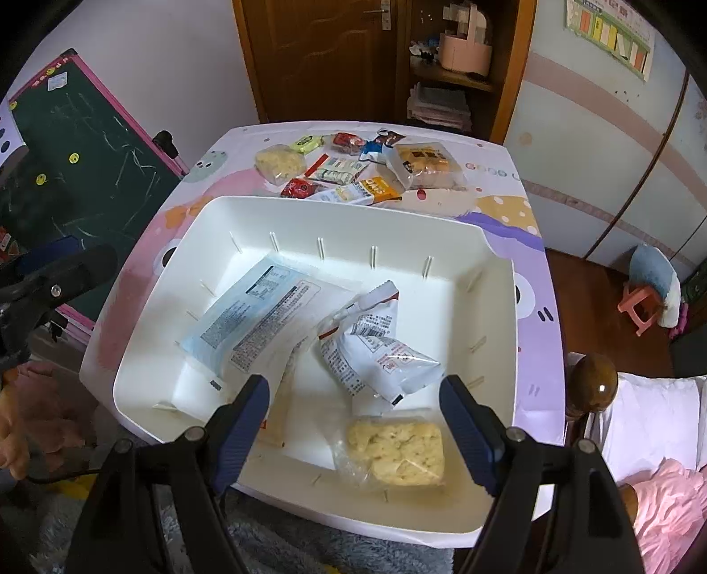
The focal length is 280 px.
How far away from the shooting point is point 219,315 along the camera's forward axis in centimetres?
24.5

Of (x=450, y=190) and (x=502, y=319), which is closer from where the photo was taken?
(x=502, y=319)

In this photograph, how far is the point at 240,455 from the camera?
0.07 m

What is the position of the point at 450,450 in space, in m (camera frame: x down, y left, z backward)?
(0.141, -0.085, -0.195)

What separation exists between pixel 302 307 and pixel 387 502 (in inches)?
7.09

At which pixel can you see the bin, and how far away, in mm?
(143, 328), 197 mm

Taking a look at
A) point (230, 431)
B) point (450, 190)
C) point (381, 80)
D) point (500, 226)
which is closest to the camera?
point (230, 431)

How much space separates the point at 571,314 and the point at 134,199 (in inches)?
66.90

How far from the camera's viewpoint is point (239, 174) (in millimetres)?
438

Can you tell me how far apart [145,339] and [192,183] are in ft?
1.24

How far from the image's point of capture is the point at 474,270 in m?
0.27

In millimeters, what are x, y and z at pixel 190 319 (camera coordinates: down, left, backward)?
(33, 181, -262)

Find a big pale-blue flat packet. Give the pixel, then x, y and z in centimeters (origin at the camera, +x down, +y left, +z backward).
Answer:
(259, 320), at (2.9, 8.4, -23.3)

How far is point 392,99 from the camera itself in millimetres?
1271

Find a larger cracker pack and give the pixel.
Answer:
[425, 163]

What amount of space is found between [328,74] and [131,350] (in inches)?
63.10

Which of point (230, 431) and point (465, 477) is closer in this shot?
point (230, 431)

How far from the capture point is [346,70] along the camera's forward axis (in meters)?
1.15

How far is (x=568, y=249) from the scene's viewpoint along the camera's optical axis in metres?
1.11

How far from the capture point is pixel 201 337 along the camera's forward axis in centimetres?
22.9
